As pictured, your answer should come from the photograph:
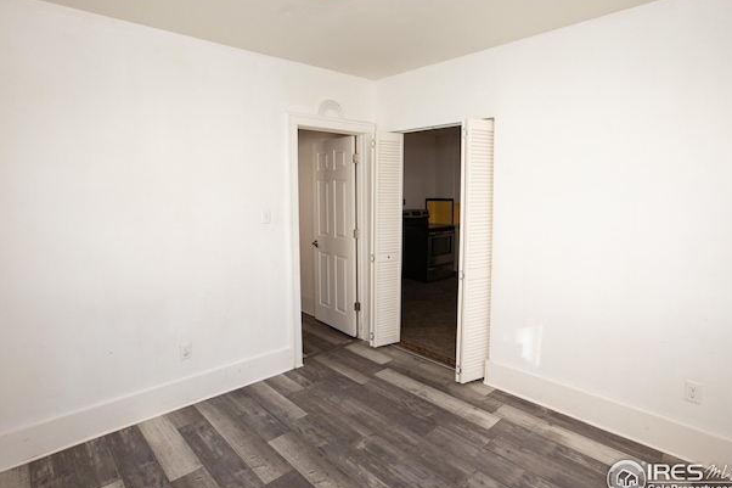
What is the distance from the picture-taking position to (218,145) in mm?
3039

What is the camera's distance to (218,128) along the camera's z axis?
9.93ft

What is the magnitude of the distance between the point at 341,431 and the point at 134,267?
169cm

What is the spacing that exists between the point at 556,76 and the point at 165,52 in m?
2.55

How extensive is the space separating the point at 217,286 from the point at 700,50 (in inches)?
129

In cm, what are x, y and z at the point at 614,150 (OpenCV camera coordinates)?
(149, -56, 251)

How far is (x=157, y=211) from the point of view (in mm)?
2787

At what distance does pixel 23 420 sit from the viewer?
2378mm

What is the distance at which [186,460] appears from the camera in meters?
2.37

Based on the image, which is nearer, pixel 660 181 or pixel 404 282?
pixel 660 181

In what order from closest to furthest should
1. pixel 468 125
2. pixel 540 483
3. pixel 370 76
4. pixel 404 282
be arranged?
pixel 540 483 < pixel 468 125 < pixel 370 76 < pixel 404 282

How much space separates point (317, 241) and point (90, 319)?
2460 millimetres

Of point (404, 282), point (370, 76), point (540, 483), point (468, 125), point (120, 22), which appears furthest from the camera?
point (404, 282)

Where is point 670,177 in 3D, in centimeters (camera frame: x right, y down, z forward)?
(168, -37, 232)

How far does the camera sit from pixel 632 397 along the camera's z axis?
2.54 m

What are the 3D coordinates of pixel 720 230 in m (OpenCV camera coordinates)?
(1.85, -0.07, 2.18)

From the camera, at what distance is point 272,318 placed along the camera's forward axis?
3440 millimetres

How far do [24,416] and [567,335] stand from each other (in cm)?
334

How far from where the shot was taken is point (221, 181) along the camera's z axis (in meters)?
3.08

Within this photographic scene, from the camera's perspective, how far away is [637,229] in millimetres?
2455

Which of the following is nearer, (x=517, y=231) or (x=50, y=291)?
(x=50, y=291)

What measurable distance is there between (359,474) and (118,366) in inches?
65.9
